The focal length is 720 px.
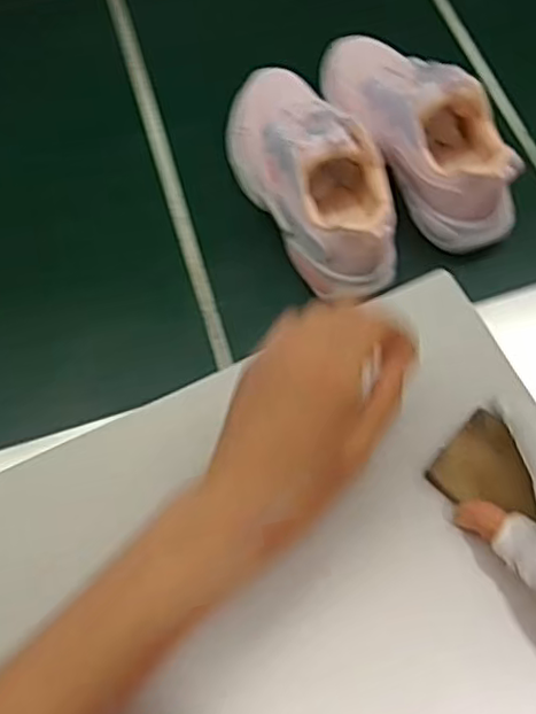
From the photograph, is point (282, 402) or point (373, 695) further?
point (373, 695)

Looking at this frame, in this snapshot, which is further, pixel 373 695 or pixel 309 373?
pixel 373 695

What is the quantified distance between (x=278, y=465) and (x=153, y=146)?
1.307 feet

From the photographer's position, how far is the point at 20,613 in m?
0.379

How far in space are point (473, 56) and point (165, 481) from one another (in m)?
0.490

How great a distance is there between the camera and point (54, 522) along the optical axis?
0.395 meters

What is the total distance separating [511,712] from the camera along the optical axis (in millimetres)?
374

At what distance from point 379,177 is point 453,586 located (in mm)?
280

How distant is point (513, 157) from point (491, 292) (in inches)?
4.06

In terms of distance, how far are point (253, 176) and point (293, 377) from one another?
0.946 feet

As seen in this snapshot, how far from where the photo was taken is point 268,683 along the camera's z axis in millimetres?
390

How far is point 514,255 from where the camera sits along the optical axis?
1.852ft

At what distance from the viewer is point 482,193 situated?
1.697 feet

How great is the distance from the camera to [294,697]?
1.270 feet

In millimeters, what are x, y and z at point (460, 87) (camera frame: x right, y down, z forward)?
(143, -199, 508)

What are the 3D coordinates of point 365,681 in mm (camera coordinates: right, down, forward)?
(50, 163, 388)

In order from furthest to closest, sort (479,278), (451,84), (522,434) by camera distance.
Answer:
(479,278)
(451,84)
(522,434)

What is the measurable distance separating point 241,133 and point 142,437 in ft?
0.966

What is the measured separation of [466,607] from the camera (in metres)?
0.390

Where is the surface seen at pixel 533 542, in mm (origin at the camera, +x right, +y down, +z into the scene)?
(127, 87, 355)

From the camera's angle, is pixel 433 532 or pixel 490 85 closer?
pixel 433 532

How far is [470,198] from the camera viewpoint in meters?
0.519

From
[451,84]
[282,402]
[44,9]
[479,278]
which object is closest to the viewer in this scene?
[282,402]
